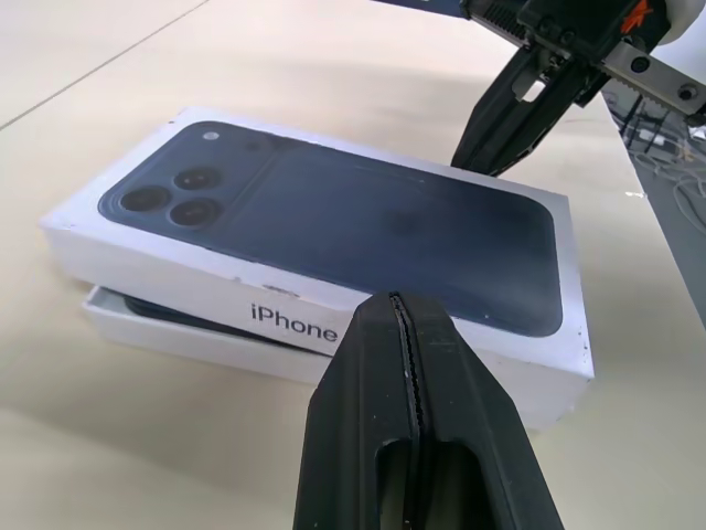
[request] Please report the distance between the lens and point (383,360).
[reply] 6.8 cm
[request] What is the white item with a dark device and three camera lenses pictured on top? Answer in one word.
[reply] Box
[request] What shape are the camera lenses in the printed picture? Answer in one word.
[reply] Round
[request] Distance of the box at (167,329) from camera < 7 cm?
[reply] no
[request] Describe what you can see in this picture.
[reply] A white iPhone box with its lid tilted partly off its base sits on a pale tabletop, with one black gripper in the foreground and another behind the box.
